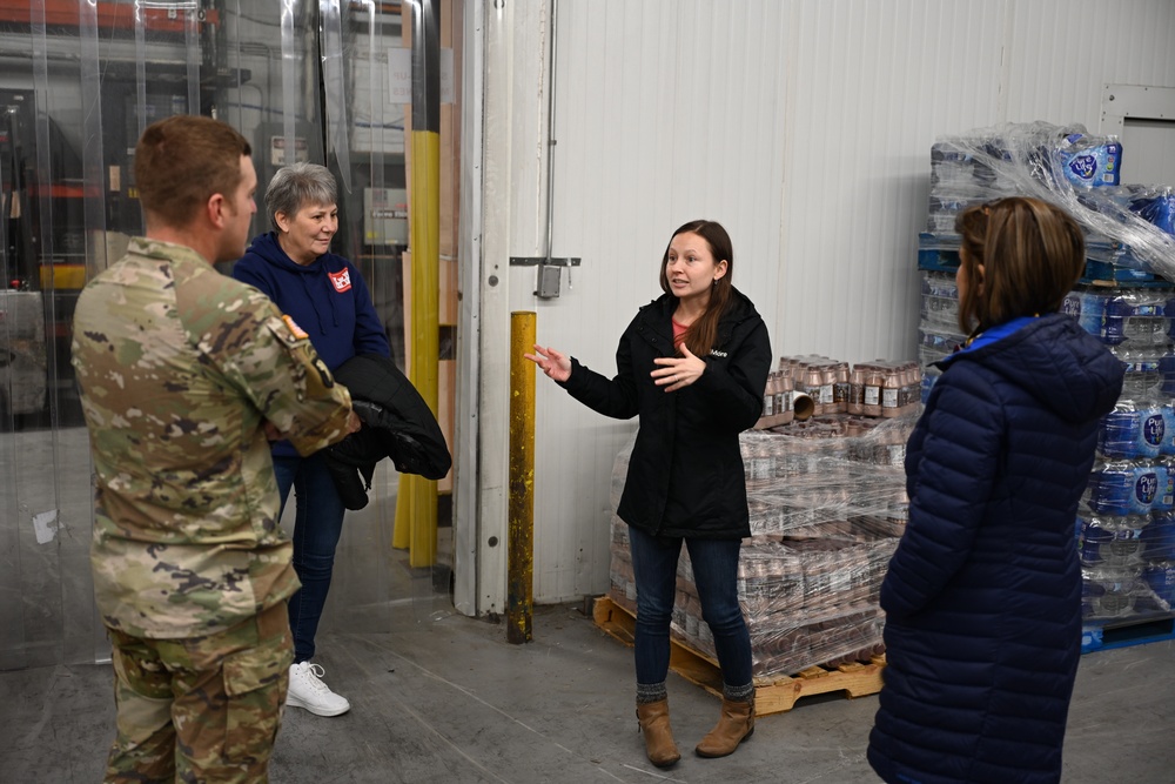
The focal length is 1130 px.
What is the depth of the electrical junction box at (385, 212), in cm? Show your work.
Opposite edges: (385, 187), (385, 245)
Physical size ≈ 23.9 cm
Size in pixels = 245 - 187 = 58 px
Distance = focal length × physical size / size in pixels = 1130 × 23.9 / 58 = 465.6 cm
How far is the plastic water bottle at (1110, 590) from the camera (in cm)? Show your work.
Opposite edges: (1082, 592), (1138, 592)
Physical size ≈ 24.6 cm
Size in pixels = 1138 - 1082 = 56 px
Distance = focal length × physical size / size in pixels = 1130 × 24.6 / 56 = 496.4 cm
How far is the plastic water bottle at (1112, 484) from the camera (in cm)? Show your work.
Opposite edges: (1110, 461), (1110, 515)
Physical size ≈ 22.6 cm
Size in pixels = 515 - 461 = 54 px
Distance = focal length × physical size / size in pixels = 1130 × 22.6 / 54 = 472.9 cm
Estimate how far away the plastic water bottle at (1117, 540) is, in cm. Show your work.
Opposite edges: (1077, 520), (1149, 520)
Physical size ≈ 31.2 cm
Size in pixels = 1149 - 1077 = 72 px
Distance = focal length × physical size / size in pixels = 1130 × 31.2 / 72 = 489.7 cm
